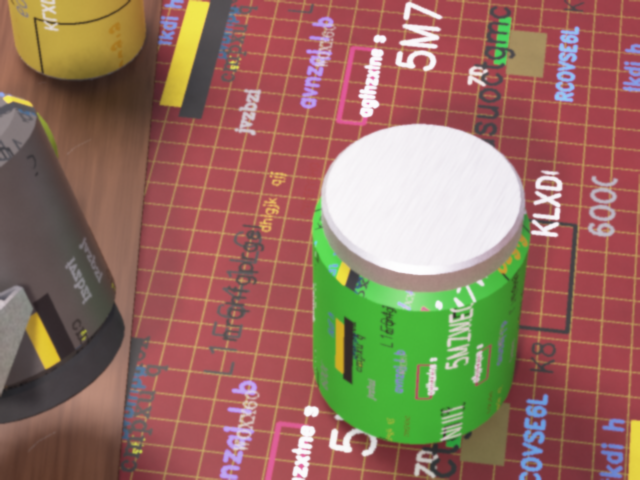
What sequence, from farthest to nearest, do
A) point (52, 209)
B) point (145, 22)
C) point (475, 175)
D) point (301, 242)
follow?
point (145, 22), point (301, 242), point (475, 175), point (52, 209)

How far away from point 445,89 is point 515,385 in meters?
0.186

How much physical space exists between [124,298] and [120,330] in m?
0.107

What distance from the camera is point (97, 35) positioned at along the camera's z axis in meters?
0.943

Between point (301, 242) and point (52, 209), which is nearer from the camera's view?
point (52, 209)

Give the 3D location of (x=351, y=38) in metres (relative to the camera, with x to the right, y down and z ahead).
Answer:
(0.016, -0.103, 0.992)

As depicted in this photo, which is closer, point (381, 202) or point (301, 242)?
point (381, 202)

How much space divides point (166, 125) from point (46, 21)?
0.076m

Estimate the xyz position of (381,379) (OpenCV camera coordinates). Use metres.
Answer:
(0.025, 0.057, 0.789)

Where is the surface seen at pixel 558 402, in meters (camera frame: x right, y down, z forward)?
(0.103, 0.070, 0.839)

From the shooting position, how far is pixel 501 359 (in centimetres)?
80.0

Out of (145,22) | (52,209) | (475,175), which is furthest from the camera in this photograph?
(145,22)

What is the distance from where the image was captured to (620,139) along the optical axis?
37.17 inches

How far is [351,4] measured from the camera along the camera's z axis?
100.9cm

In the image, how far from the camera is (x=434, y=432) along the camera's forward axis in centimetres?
81.2

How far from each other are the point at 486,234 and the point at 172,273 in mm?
190

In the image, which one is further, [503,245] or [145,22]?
[145,22]

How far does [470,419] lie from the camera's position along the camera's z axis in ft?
2.672

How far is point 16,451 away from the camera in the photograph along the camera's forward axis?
0.818m

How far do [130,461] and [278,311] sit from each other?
0.102 metres

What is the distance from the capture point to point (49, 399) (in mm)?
742

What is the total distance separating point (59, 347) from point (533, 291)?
24.5cm

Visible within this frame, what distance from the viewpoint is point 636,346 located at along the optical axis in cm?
85.9
